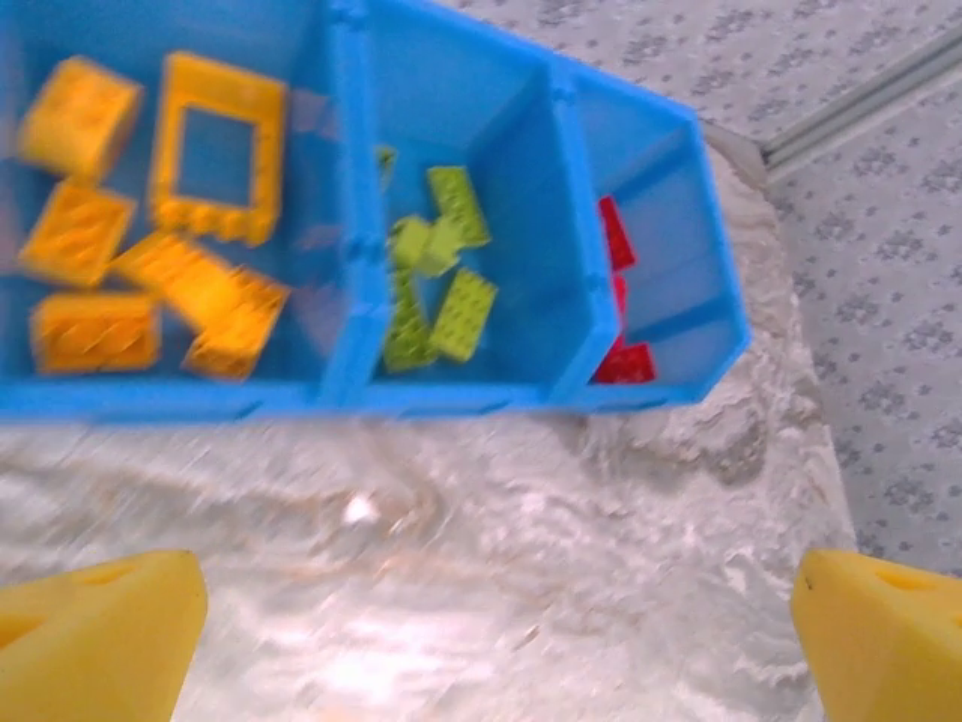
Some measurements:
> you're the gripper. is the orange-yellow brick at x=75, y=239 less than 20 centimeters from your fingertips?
no
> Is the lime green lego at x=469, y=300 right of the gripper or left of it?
left
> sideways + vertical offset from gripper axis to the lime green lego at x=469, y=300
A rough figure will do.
left: 0.02 meters, down: 0.07 meters
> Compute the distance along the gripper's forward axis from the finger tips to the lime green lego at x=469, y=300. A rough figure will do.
0.33 meters
